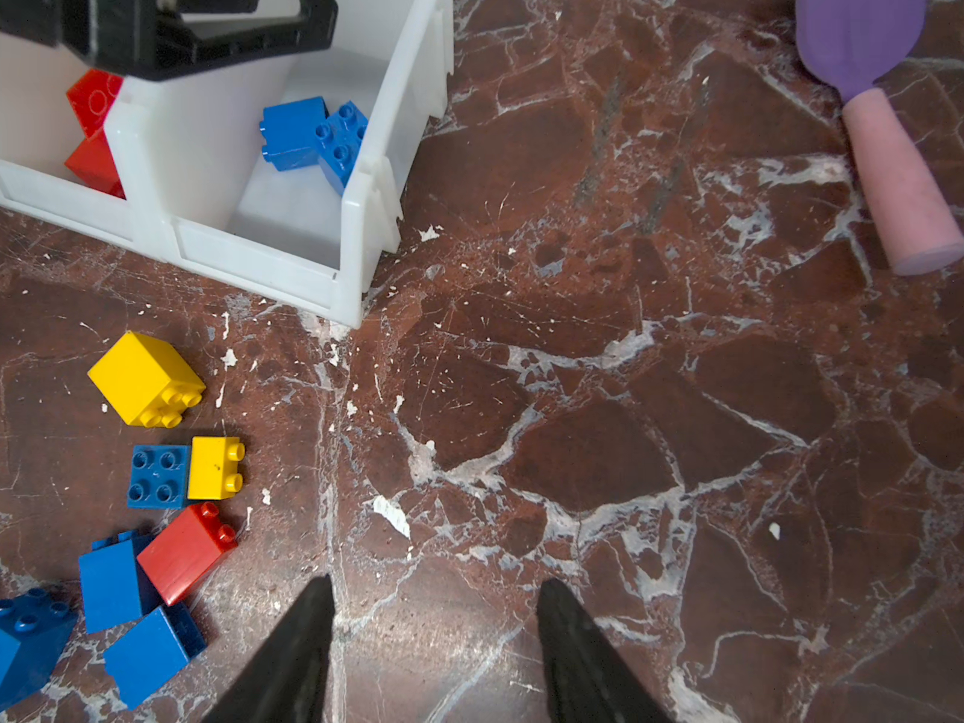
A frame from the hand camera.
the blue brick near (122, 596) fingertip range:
8.6 inches
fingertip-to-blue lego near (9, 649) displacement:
left by 8.4 inches, down by 4.8 inches and forward by 2.3 inches
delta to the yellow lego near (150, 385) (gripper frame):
left by 6.1 inches, down by 0.8 inches and forward by 5.0 inches
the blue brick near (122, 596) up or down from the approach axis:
down
